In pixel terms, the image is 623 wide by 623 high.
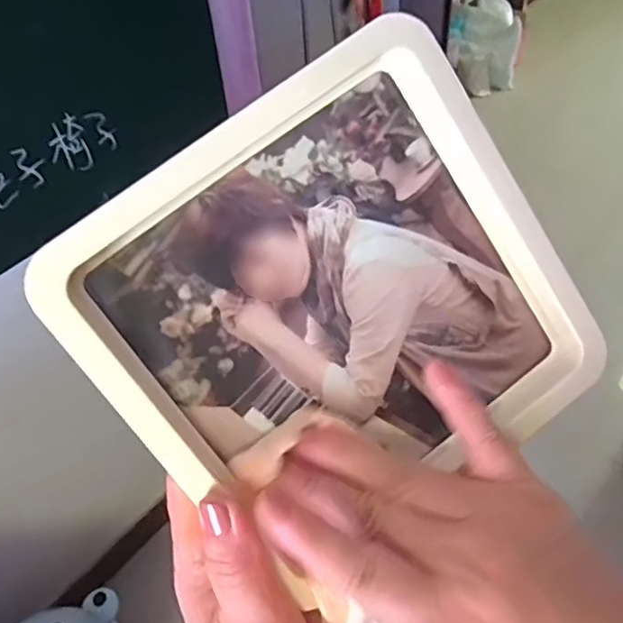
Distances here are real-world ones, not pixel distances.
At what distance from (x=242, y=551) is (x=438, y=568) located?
0.070m

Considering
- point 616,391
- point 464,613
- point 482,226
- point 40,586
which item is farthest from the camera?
point 616,391

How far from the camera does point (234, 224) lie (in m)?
0.231

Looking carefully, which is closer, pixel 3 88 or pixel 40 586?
pixel 3 88

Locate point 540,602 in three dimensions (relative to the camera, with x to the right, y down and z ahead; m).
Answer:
(0.080, 0.101, 0.211)

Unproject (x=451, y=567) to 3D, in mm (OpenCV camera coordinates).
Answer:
(49, 90, 211)

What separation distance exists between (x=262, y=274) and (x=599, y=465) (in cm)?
162.1

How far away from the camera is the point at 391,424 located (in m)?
0.260

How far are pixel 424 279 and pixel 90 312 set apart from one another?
136mm

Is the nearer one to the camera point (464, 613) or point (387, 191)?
point (464, 613)

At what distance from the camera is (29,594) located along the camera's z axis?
1.213m

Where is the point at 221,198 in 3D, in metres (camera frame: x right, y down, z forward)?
(-0.035, -0.044, 0.229)

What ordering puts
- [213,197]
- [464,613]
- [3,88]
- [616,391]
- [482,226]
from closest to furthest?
[464,613] → [213,197] → [482,226] → [3,88] → [616,391]

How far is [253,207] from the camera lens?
232 millimetres

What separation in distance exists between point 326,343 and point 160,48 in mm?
788

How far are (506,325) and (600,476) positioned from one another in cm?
154.3

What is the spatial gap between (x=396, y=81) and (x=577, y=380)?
0.149m

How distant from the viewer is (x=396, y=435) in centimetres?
26.1

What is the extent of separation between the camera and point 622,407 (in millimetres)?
1598

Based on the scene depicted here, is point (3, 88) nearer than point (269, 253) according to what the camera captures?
No

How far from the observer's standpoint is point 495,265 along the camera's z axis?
0.860 feet

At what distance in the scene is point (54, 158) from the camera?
33.00 inches

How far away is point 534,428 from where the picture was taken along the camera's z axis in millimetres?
260
